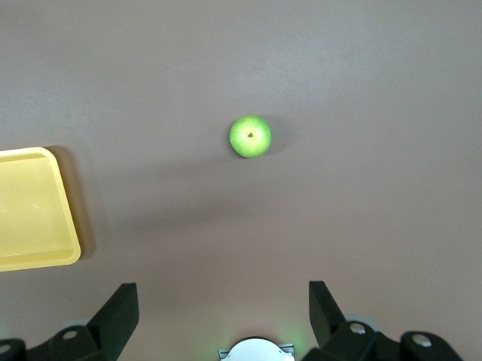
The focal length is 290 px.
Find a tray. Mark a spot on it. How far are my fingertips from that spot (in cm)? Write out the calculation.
Where the fingertips would meet: at (223, 287), depth: about 16.4 cm
Tray: at (30, 210), depth: about 64.1 cm
Ahead = object depth - fingertip depth = 64.1 - 16.4 = 47.7 cm
Right of the fingertips: about -46.1 cm
Down from the fingertips: about 0.4 cm
Distance = sqrt(ahead^2 + right^2 + down^2) = sqrt(47.7^2 + (-46.1)^2 + 0.4^2) = 66.3 cm
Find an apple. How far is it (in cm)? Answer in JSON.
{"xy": [249, 138], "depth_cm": 52.6}
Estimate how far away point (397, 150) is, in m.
0.590
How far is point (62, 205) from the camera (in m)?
0.605
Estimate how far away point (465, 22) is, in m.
0.531
